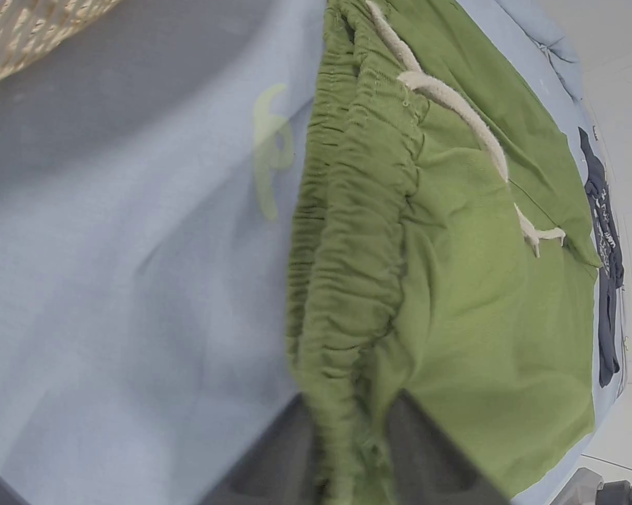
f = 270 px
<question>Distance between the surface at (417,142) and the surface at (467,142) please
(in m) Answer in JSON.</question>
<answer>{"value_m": 0.031}</answer>
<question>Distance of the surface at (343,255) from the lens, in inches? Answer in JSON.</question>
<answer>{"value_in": 3.1}</answer>
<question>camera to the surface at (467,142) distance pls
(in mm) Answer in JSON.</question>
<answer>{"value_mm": 99}</answer>
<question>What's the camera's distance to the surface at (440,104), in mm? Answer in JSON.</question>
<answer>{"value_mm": 97}</answer>
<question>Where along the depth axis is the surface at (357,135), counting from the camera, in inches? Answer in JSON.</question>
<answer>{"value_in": 3.2}</answer>
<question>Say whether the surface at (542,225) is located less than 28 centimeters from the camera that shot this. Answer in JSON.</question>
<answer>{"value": true}</answer>
